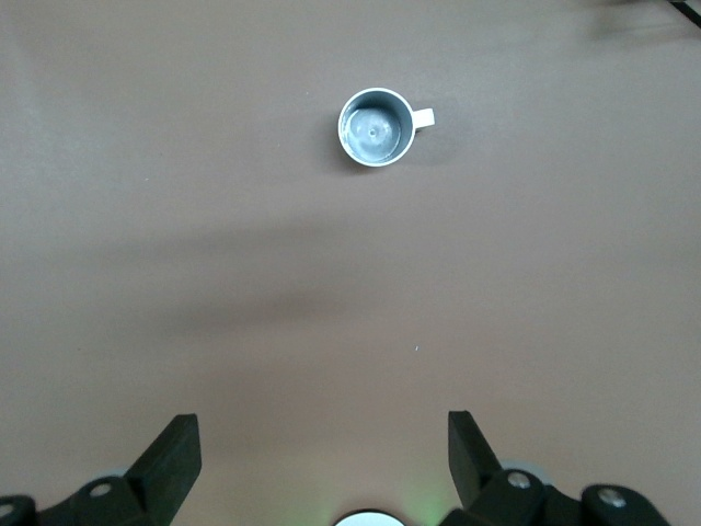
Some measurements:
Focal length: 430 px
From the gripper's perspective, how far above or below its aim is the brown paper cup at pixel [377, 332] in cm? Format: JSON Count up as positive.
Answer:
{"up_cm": null}
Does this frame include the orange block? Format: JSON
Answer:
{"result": false}
